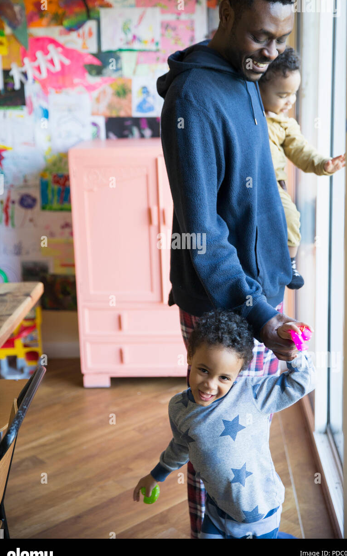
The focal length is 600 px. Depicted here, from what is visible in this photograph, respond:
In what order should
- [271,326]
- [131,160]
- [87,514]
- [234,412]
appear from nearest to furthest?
[271,326] → [234,412] → [87,514] → [131,160]

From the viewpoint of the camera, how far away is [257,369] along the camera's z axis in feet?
4.79

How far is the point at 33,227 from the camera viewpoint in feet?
11.8

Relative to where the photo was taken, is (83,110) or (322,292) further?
(83,110)

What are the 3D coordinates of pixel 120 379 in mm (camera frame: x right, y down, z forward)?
(-302, 576, 3449)

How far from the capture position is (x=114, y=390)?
3.32m

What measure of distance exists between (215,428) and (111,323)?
1961 mm

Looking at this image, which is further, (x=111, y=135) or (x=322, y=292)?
(x=111, y=135)

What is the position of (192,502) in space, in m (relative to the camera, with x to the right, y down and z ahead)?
(0.05, 0.59, 1.59)

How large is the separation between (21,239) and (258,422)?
2.57 m

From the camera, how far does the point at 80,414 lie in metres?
3.06

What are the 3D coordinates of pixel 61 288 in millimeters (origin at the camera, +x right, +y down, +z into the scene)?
(-679, 66, 3676)

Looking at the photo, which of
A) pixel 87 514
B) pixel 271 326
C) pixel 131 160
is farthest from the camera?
pixel 131 160

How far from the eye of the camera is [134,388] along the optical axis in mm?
3324

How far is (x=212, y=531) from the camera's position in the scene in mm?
1406

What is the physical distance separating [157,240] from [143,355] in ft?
2.12

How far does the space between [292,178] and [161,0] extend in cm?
122

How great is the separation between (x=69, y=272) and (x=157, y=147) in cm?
104

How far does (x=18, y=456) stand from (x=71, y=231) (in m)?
1.39

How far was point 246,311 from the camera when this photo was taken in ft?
3.92

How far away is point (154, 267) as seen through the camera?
315 cm

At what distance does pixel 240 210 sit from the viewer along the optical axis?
1.28 metres

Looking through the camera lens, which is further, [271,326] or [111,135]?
[111,135]
